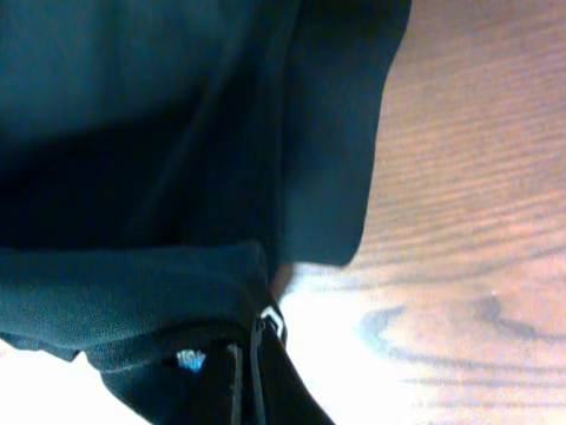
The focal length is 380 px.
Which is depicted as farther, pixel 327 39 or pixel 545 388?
pixel 545 388

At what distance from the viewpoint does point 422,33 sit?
0.21 m

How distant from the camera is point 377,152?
0.22 meters

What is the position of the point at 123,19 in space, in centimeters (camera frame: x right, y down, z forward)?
(-8.5, -10.3, 19.5)

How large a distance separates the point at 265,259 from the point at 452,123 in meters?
0.13

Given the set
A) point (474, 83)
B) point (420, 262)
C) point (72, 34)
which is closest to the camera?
point (72, 34)

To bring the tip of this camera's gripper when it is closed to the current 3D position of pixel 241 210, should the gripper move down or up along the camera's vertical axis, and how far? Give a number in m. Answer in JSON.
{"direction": "up", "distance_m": 0.035}

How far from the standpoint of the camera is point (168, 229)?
22.8 cm

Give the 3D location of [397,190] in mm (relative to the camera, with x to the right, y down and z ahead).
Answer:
(66, -13, 231)

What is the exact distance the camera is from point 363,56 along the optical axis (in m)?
0.21

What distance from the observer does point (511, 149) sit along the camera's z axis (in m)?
0.23

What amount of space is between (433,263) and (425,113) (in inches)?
3.54

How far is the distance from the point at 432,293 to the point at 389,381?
0.226 ft

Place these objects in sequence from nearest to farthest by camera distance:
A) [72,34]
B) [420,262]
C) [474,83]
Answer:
[72,34] → [474,83] → [420,262]

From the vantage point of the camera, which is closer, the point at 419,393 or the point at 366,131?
the point at 366,131

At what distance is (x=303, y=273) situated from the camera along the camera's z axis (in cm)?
24.2

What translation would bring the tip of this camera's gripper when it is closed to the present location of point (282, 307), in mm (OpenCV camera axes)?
(9, 27, 154)

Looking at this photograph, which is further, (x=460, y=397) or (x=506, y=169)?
(x=460, y=397)

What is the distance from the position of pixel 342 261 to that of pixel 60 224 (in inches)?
7.01

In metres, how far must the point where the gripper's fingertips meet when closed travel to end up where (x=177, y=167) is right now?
0.15

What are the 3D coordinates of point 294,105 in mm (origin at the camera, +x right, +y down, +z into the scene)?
(6, -59, 213)

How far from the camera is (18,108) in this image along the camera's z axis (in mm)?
205

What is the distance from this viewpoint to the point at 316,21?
0.20 metres

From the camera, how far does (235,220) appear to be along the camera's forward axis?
22.5cm

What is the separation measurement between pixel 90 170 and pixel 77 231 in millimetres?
41

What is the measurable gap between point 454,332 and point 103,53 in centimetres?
27.0

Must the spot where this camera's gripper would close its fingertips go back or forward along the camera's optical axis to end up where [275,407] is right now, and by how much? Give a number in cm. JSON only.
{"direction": "back", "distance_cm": 3.5}
